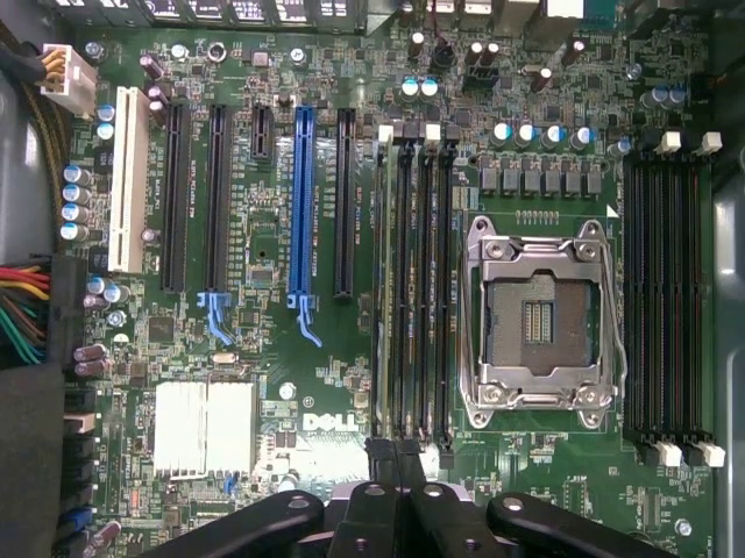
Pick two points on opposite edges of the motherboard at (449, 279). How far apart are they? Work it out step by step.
Physical span ≈ 30.4 cm
Endpoints: (89, 281), (710, 278)
Span in pixels = sqrt((710 - 89)^2 + (281 - 278)^2) = 621 px
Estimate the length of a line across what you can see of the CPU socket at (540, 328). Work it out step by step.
Physical span ≈ 8.2 cm
Endpoints: (540, 238), (540, 408)
Span in pixels = 408 - 238 = 170 px
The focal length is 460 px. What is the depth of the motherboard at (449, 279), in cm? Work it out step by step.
Distance = focal length * physical span / span in pixels = 460 * 30.4 / 621 = 22.5 cm
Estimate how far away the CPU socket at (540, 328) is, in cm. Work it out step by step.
Distance = focal length * physical span / span in pixels = 460 * 8.2 / 170 = 22.2 cm
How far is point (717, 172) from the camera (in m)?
0.230
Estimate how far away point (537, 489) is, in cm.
22.3
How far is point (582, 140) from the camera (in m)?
0.222
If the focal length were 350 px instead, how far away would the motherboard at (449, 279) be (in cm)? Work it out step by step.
Distance = focal length * physical span / span in pixels = 350 * 30.4 / 621 = 17.1 cm
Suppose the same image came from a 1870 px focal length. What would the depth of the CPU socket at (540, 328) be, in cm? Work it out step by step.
Distance = focal length * physical span / span in pixels = 1870 * 8.2 / 170 = 90.2 cm
